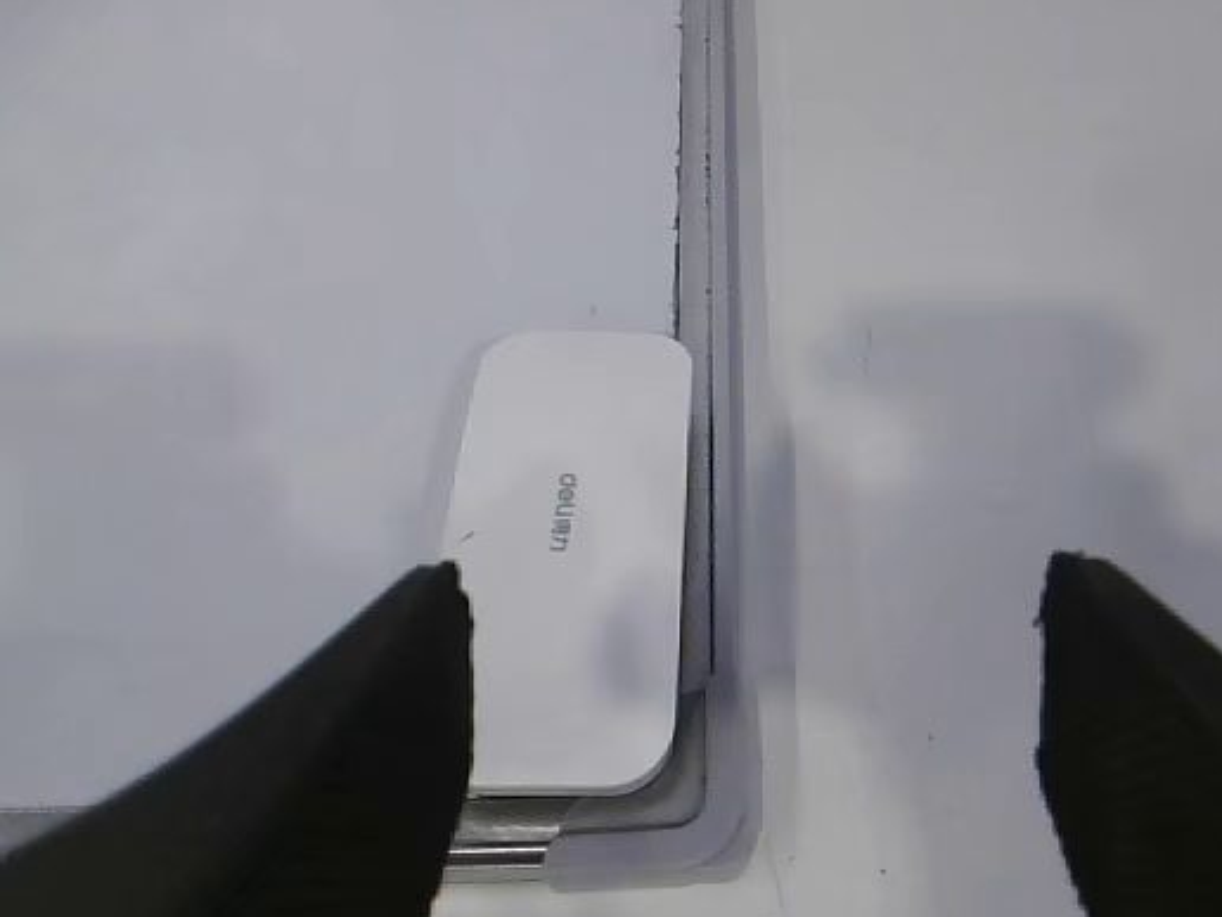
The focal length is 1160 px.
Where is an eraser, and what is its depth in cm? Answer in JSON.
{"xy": [574, 553], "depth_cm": 28.7}
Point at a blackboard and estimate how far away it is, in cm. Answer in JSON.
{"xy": [287, 150], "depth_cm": 42.2}
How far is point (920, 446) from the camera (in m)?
0.36
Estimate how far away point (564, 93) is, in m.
0.44
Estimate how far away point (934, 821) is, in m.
0.29
